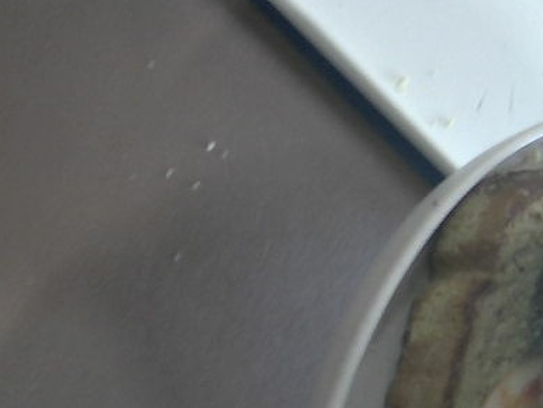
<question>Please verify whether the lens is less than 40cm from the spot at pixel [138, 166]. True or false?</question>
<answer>true</answer>
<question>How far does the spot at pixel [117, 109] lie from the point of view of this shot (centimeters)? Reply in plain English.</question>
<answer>The spot at pixel [117, 109] lies at roughly 17.9cm from the camera.</answer>
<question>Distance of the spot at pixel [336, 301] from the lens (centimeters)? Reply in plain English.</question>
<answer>The distance from the camera to the spot at pixel [336, 301] is 22.8cm.</answer>
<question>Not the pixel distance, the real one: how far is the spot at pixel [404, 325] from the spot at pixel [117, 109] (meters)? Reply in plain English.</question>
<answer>distance from the spot at pixel [404, 325] to the spot at pixel [117, 109] is roughly 0.096m</answer>
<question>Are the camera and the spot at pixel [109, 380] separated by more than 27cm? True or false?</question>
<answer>false</answer>
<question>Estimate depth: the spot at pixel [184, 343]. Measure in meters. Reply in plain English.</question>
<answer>From the viewpoint of this photo, the spot at pixel [184, 343] is 0.198m away.</answer>
